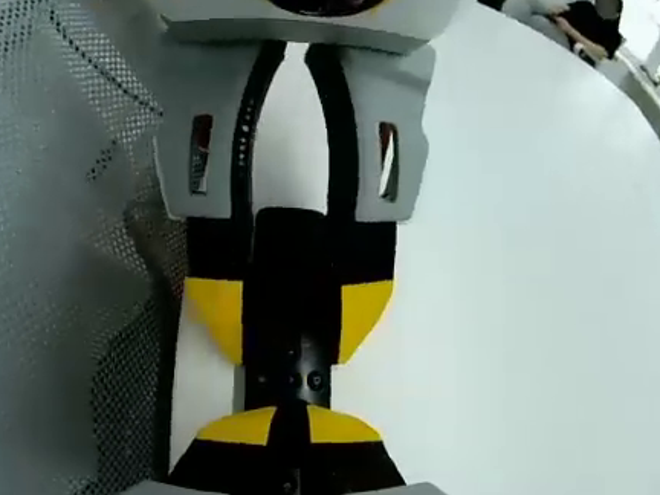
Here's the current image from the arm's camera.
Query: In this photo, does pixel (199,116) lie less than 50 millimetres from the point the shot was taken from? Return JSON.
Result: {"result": false}
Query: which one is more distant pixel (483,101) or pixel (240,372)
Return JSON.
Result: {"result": "pixel (483,101)"}
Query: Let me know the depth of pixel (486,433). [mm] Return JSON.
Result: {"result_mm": 147}
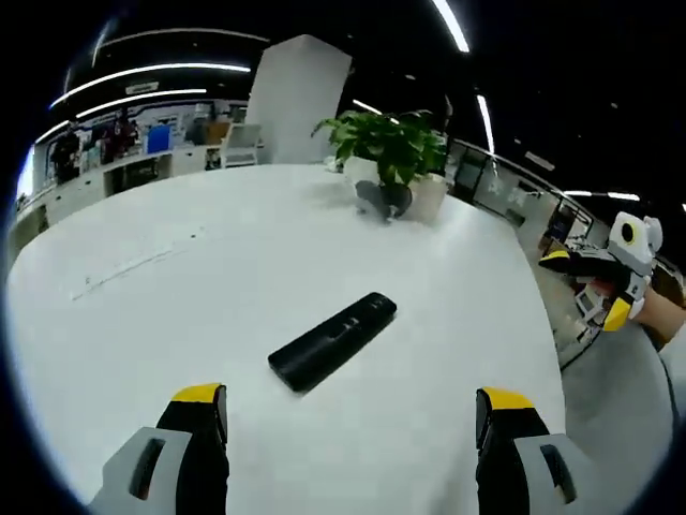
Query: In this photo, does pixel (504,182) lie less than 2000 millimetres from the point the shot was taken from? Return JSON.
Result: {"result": false}
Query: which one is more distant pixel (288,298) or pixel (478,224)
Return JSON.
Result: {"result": "pixel (478,224)"}
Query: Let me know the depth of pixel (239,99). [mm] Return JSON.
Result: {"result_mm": 2855}
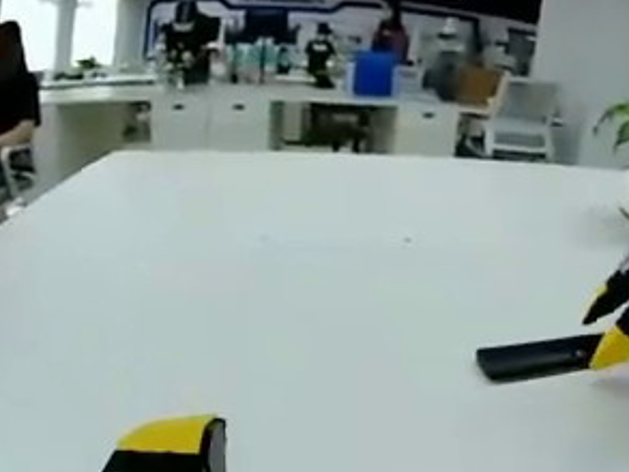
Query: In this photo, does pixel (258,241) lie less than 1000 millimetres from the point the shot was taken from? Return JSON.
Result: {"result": true}
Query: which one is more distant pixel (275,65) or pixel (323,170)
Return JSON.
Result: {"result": "pixel (275,65)"}
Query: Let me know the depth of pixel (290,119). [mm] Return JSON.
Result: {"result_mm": 3333}
